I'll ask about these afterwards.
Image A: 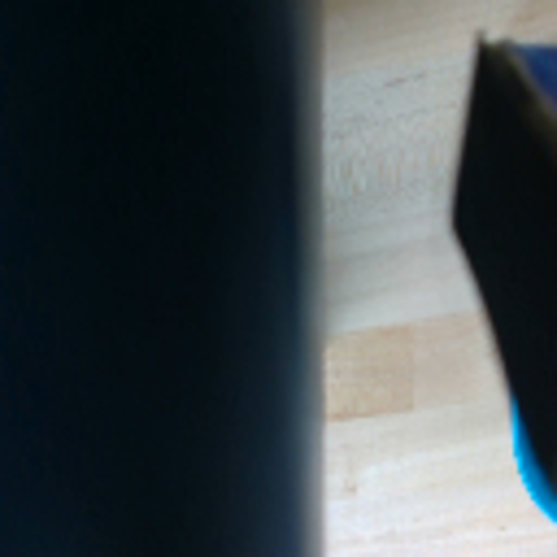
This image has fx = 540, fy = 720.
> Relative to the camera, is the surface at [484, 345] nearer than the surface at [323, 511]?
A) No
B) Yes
B) Yes
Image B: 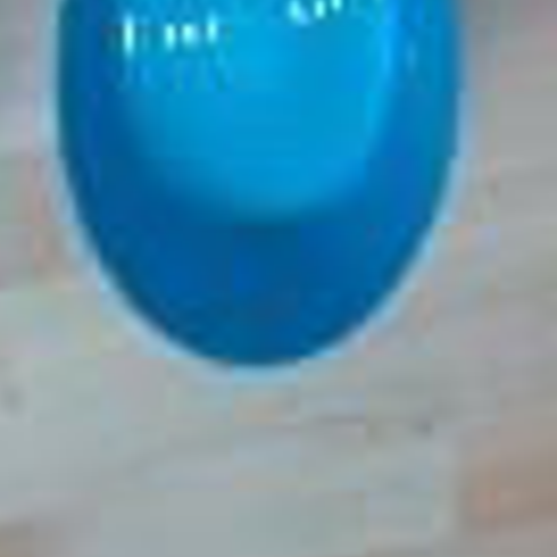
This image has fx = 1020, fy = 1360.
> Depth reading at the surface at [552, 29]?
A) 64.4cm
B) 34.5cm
B) 34.5cm
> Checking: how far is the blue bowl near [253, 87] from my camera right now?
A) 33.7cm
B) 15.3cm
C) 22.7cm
A) 33.7cm
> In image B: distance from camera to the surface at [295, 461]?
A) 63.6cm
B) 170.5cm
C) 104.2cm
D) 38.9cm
D) 38.9cm
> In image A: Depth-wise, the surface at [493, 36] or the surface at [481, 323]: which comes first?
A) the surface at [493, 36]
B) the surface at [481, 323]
A) the surface at [493, 36]
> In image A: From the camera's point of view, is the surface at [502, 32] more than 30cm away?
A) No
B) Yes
A) No
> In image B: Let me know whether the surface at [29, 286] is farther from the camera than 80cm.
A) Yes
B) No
B) No
